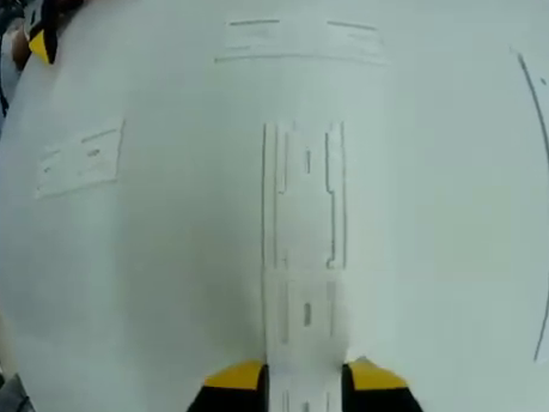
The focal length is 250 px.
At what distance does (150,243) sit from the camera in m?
0.124

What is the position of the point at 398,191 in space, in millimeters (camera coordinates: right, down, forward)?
(64, -9, 119)

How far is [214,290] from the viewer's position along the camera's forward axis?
0.120 m

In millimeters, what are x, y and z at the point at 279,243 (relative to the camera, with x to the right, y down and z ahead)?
(2, 18, 119)

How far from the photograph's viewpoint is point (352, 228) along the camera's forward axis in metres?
0.118

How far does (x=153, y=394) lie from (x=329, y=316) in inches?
4.99

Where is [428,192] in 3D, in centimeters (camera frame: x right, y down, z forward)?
(8.2, -1.0, 11.8)

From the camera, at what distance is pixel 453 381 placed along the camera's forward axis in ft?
0.343

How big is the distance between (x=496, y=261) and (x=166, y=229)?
199 mm

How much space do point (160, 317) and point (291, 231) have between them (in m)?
0.087

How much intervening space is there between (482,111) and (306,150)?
13.1 centimetres

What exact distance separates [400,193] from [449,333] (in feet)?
0.298

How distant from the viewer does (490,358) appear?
0.340 feet

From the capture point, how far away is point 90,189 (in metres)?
0.130

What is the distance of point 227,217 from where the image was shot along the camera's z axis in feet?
0.403

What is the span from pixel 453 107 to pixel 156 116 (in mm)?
181

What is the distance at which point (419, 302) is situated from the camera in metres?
0.113

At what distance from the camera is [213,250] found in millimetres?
122
